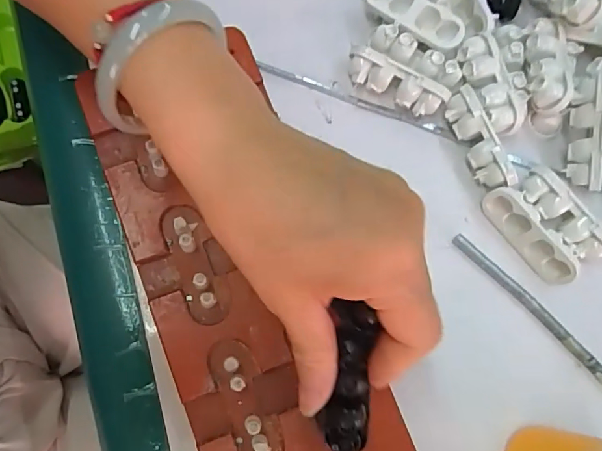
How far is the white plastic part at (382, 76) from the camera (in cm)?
27.1
